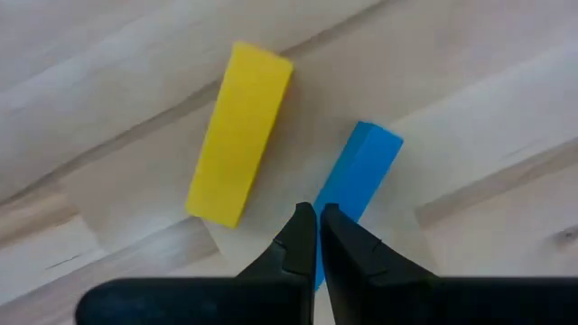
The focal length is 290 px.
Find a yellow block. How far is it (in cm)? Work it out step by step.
Position in the image: (257, 73)
Opposite edges: (210, 219), (265, 50)
Size in pixels = sqrt((265 - 210)^2 + (219 - 50)^2) = 178 px
True size ≈ 7.3 cm
Distance = focal length * true size / size in pixels = 290 * 7.3 / 178 = 11.9 cm
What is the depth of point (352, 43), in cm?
12.7
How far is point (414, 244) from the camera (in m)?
0.148
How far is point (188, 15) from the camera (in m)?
0.124
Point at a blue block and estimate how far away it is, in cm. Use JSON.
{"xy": [372, 148], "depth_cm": 11.5}
